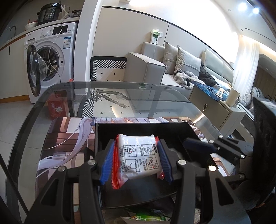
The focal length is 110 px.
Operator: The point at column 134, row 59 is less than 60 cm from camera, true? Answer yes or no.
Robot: No
